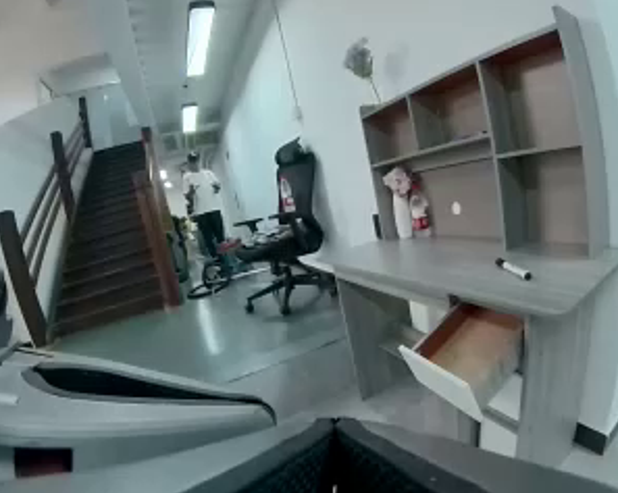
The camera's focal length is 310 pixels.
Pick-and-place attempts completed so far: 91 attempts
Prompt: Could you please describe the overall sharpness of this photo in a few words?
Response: Slightly soft and blurry

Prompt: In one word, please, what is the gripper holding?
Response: Nothing

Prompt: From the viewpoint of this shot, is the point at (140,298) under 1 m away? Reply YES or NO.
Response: NO

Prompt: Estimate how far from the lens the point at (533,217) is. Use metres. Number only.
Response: 0.83

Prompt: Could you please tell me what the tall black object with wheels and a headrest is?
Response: It is an office chair.

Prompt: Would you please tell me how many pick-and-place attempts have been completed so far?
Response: So far, 91 attempts have been completed.

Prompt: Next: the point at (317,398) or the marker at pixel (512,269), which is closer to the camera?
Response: marker at pixel (512,269)

